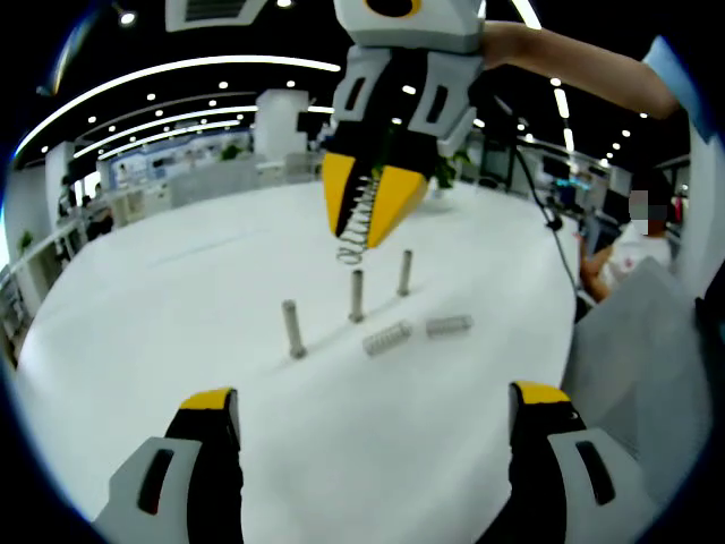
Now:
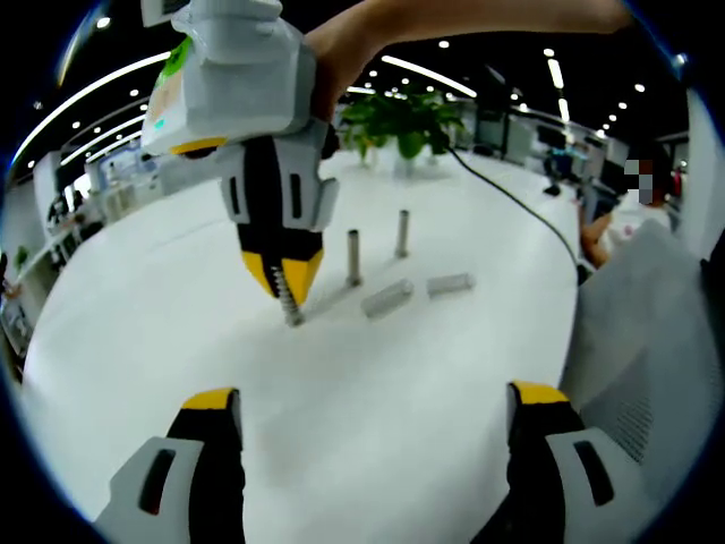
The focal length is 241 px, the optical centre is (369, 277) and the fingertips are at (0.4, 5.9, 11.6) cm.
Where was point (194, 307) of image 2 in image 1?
[198, 326]
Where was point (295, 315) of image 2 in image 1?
[298, 346]
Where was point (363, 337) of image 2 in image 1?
[362, 372]
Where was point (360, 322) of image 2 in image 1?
[361, 358]
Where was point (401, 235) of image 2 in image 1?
[404, 275]
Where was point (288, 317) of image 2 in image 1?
[291, 348]
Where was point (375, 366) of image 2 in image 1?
[372, 401]
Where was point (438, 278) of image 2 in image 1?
[438, 319]
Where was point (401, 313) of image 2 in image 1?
[400, 351]
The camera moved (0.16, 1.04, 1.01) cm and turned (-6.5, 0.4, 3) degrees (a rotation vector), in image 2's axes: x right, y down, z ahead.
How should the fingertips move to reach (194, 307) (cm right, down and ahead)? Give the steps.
Match in image 1: (198, 326)
Lens distortion: too large to triangulate
Depth by eye ≈ 21.0 cm
Right of the camera ≈ -19.1 cm
Down from the camera ≈ 3.3 cm
Offset = (right, down, depth) - fingertips = (-19.1, 3.3, 21.0) - (0.4, 5.9, 11.6) = (-19.5, -2.6, 9.4) cm
Would closing now pinch that exact spot? no
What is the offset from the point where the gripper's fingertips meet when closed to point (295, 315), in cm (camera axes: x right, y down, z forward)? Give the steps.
Match in image 1: (298, 346)
Lens distortion: small
With the camera's turn undone = (298, 346) rotated by (6.5, -0.4, -3) degrees = (301, 321)
Disparity in x = 301 - 295 = 6 px, too small to triangulate
Depth by eye ≈ 19.6 cm
Right of the camera ≈ -6.3 cm
Down from the camera ≈ 3.2 cm
Offset = (right, down, depth) - fingertips = (-6.3, 3.2, 19.6) - (0.4, 5.9, 11.6) = (-6.7, -2.7, 8.0) cm
Would closing now pinch that exact spot? no
